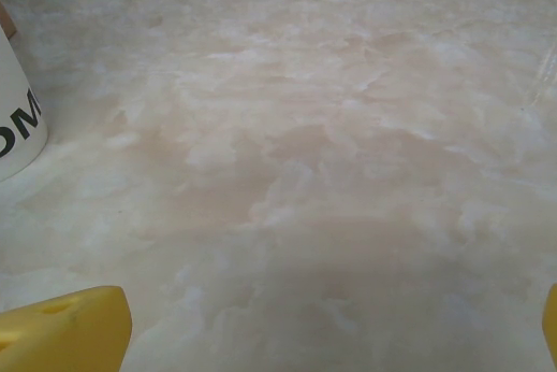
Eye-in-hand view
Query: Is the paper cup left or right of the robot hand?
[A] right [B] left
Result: [B]
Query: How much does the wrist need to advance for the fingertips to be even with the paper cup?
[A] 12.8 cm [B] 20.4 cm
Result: [A]
